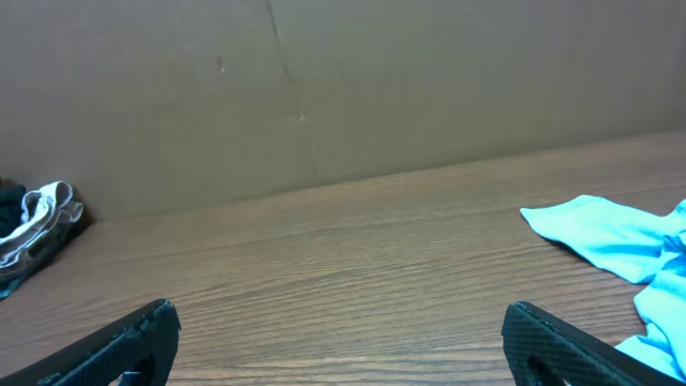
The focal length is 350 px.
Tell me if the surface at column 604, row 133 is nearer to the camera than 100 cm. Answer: yes
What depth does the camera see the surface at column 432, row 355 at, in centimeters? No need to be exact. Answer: approx. 29 cm
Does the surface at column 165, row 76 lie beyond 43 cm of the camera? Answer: yes
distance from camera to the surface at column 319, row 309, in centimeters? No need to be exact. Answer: approx. 36 cm
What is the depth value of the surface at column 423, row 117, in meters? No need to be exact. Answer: approx. 0.59 m
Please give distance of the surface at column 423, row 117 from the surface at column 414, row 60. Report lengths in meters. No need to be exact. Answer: approx. 0.09 m
